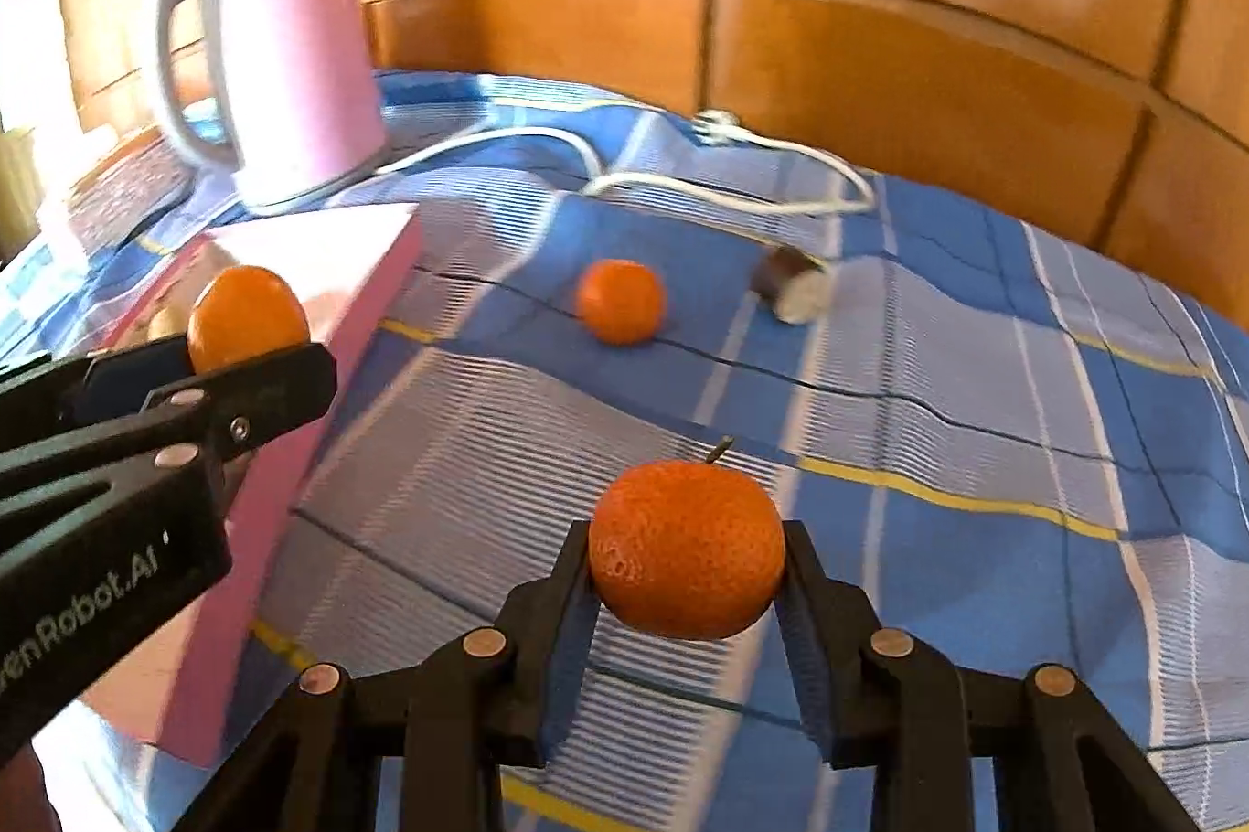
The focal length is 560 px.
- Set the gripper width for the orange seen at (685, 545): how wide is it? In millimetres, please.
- 36 millimetres
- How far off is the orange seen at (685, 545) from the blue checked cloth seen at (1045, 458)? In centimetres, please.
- It comes to 22.3 centimetres.
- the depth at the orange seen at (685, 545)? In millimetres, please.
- Close to 94 millimetres.
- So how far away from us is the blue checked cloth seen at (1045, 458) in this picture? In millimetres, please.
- Its depth is about 232 millimetres.
